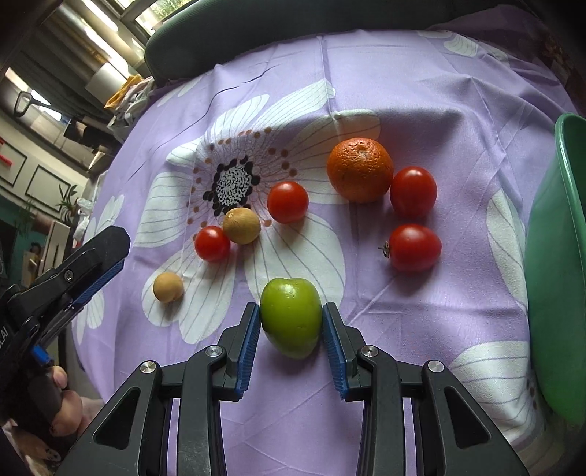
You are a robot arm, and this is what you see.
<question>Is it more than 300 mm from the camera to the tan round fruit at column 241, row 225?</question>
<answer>No</answer>
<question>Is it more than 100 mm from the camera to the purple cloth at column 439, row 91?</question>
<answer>Yes</answer>
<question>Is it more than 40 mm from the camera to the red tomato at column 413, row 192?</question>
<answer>Yes</answer>
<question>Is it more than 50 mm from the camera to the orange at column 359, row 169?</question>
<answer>Yes</answer>
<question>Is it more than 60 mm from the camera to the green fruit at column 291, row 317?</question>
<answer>Yes</answer>
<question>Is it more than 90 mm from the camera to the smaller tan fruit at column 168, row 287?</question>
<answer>Yes</answer>
